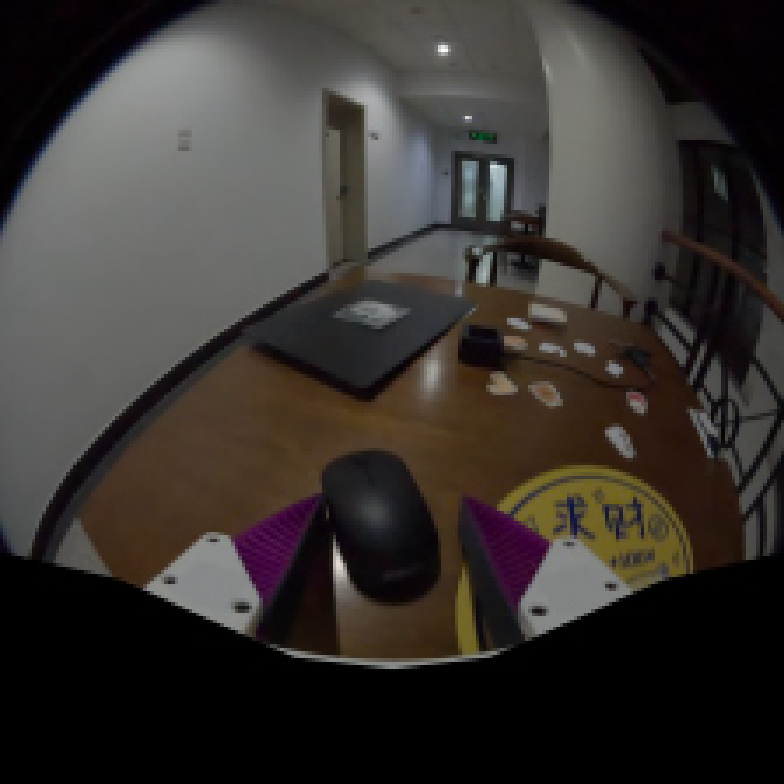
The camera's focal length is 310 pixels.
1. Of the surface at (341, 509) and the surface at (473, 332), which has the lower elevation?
the surface at (473, 332)
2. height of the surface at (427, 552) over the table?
approximately 3.7 cm
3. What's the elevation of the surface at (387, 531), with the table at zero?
approximately 5.1 cm
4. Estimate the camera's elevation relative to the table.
approximately 19.1 cm
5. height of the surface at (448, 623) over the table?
approximately 0.0 cm
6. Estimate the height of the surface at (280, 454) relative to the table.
approximately 0.0 cm
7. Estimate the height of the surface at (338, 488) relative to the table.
approximately 5.2 cm
